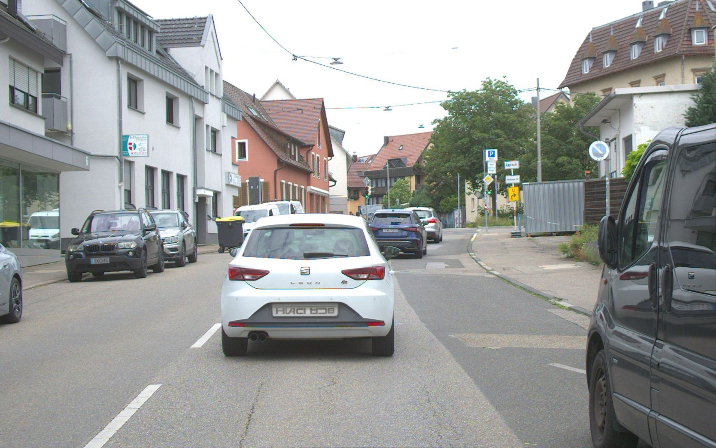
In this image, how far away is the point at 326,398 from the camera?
10.1 meters

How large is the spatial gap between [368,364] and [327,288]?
93 cm

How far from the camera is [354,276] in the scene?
39.2 feet

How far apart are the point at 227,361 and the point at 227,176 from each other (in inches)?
1946

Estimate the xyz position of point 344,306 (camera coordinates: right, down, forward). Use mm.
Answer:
(-103, 801, 11878)

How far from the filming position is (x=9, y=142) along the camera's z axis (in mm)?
30865

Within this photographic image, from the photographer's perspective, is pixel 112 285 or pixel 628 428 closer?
pixel 628 428

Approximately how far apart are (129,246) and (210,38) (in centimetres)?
3228

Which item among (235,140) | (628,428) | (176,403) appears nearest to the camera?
(628,428)

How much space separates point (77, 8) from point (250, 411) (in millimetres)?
38775

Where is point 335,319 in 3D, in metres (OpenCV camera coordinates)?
(-0.19, 0.92, 11.93)

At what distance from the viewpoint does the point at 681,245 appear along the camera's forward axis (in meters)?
6.15

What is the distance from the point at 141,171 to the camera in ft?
158

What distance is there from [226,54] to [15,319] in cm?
4474

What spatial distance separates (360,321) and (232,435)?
3475 millimetres

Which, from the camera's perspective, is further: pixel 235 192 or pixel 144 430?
pixel 235 192

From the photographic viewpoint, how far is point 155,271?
29519 millimetres

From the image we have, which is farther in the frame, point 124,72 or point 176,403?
point 124,72

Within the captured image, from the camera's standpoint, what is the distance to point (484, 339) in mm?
15078

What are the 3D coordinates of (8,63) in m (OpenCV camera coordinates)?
(-9.60, -4.29, 35.29)

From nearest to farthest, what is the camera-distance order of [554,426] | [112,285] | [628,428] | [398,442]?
[628,428], [398,442], [554,426], [112,285]

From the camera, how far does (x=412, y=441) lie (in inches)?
333

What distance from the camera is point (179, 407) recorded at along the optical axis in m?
9.72
